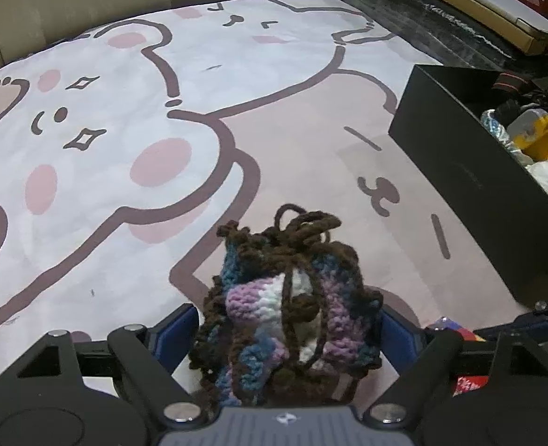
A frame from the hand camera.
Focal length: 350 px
- Out of the crocheted pouch seen at 291,309 and the bed seen at 99,150, which is closer in?
- the crocheted pouch
- Out of pixel 311,352 and pixel 540,3, which is closer in?
- pixel 311,352
- Out of pixel 337,126 and pixel 109,301, which is closer in?
- pixel 109,301
- Out of pixel 218,151 and pixel 49,231, which is closer in?
- pixel 49,231
- Find the distance between pixel 410,279 and the camera.
- about 20.0 cm
